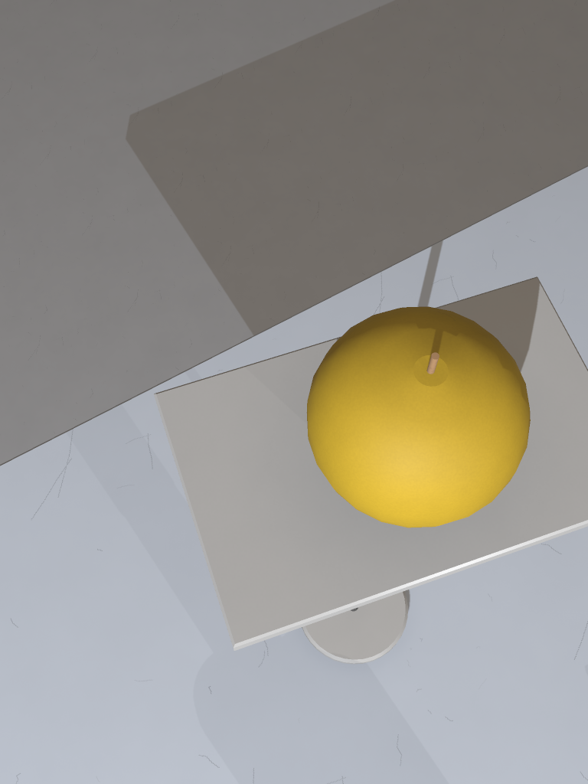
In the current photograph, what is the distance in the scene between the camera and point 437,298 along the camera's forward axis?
741mm

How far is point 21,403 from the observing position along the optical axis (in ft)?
4.90

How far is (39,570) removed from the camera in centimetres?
64.4

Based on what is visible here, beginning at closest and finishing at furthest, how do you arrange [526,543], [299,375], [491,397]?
[491,397] → [526,543] → [299,375]

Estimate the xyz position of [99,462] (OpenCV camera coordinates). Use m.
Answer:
(-0.143, 0.052, 0.679)

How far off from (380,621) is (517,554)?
11.0 centimetres

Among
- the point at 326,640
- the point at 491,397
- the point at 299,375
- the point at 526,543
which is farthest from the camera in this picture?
the point at 326,640

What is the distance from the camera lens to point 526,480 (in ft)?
1.18

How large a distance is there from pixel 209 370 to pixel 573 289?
0.30 m

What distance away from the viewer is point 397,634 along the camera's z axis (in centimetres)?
61.8

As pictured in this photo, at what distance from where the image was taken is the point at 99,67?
5.923 feet

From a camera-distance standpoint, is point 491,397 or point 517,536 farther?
point 517,536

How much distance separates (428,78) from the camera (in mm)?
1798

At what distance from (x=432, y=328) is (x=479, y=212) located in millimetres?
1417

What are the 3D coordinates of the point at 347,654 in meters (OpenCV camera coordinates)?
(0.036, 0.175, 0.612)

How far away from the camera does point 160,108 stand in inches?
69.37

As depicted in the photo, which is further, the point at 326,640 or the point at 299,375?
the point at 326,640

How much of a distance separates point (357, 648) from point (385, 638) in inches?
0.77

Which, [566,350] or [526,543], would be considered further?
[566,350]

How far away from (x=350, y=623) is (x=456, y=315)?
1.159 feet

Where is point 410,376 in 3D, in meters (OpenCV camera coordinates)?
(0.038, -0.005, 0.297)

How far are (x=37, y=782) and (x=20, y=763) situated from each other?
1.7 cm

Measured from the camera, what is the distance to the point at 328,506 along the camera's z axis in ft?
1.16
